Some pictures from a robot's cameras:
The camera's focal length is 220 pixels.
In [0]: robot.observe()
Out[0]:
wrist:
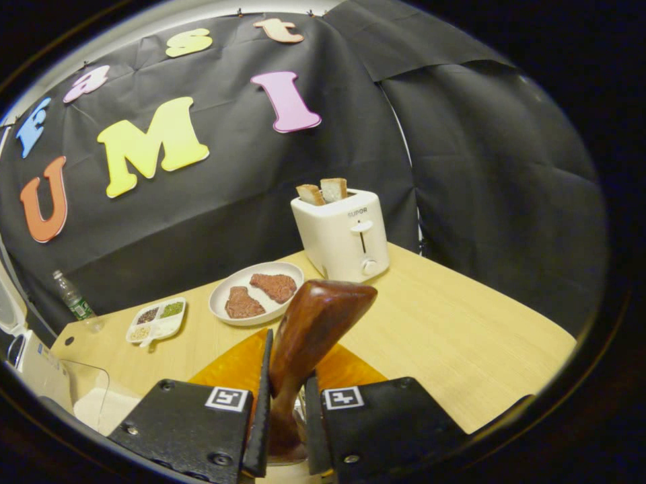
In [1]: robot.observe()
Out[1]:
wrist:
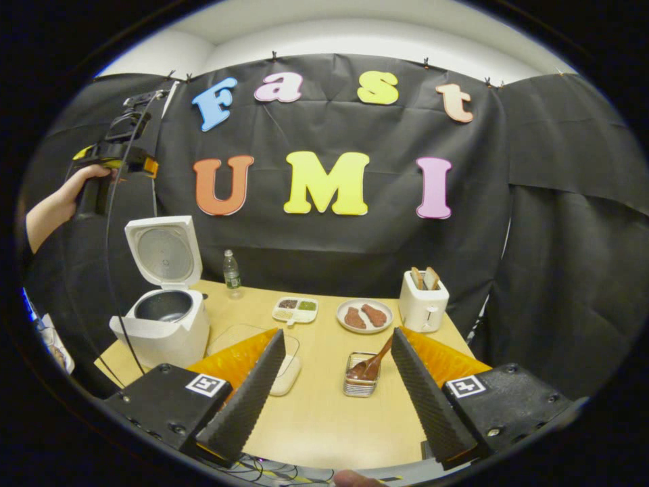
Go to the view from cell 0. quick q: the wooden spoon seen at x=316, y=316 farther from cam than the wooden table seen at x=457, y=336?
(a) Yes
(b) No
b
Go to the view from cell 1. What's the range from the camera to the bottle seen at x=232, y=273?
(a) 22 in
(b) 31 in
b
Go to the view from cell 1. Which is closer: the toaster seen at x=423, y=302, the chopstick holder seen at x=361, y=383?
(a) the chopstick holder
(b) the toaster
a
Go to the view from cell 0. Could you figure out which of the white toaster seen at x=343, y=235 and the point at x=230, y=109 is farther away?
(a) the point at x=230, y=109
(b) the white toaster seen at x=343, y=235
a
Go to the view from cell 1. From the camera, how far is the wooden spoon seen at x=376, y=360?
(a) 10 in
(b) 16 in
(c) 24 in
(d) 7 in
b
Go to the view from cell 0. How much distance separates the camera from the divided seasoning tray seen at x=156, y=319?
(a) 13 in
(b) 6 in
a
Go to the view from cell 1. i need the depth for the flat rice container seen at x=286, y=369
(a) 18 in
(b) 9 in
a
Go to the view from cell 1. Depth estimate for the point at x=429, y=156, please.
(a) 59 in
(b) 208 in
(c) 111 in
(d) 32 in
d
